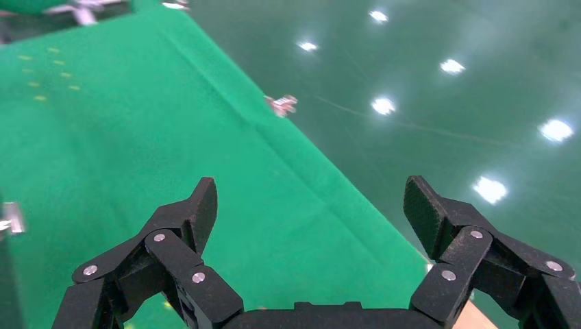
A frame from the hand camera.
What's the depth to the point at column 431, row 122, in millimetres? Digits only.
Answer: 632
I need to know if the point at column 98, row 30 is closer than 2000 mm to the camera.
Answer: yes
Determine whether the point at column 92, row 25 is positioned at a distance of less than 500 mm from the camera.
Answer: no
Which would the camera see as farther away: the point at column 442, row 12 or the point at column 93, row 118?
Answer: point at column 442, row 12
Estimate the distance between the camera and the point at column 395, row 69. Report lengths in millimetres. Digits only.
Answer: 723
Need depth of the point at column 265, row 57 from the camera. Report lengths in millimetres. Digits only.
Answer: 763
What's the as-the-crow-flies distance from the point at column 93, row 118 to the point at column 265, row 57, in millimetres? Digits only.
Answer: 425
